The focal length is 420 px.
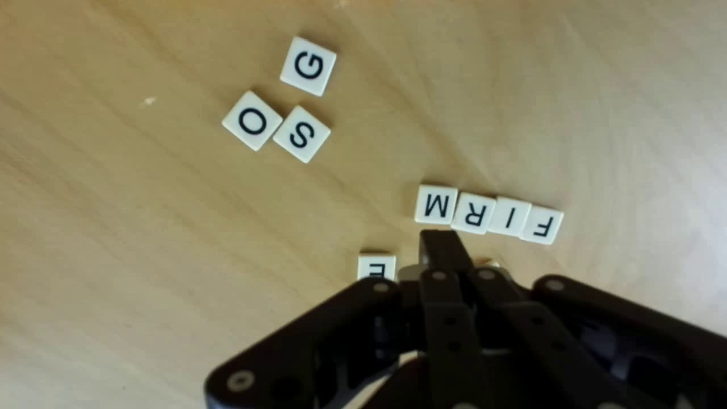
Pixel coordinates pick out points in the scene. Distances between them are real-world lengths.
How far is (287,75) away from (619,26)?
150mm

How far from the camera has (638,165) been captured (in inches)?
8.36

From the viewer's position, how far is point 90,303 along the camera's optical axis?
199 mm

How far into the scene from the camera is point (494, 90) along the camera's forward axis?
0.623ft

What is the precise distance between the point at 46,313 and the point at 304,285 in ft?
0.40

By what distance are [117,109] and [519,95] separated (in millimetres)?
175

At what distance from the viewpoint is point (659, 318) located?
10.5 cm

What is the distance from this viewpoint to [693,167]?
0.22 metres

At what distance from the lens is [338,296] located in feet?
0.38

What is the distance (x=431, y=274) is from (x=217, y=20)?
0.13 meters

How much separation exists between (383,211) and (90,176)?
0.427 ft

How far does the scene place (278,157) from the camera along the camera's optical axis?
0.614ft

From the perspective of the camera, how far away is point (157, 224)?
190mm

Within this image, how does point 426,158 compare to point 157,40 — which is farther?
point 426,158

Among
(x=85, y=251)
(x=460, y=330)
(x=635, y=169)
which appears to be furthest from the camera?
(x=635, y=169)

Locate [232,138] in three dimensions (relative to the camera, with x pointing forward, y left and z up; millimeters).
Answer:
(182, 59, 30)

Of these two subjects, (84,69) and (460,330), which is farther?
(84,69)

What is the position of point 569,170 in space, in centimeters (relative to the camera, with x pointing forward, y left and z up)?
(20.8, -10.1, 1.8)

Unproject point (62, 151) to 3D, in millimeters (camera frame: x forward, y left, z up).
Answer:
(175, 128, 24)

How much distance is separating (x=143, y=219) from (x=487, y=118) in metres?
0.16

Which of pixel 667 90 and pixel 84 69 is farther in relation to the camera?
pixel 667 90

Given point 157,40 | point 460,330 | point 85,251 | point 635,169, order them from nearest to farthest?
point 460,330
point 157,40
point 85,251
point 635,169

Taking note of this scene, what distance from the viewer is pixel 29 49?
0.16 meters
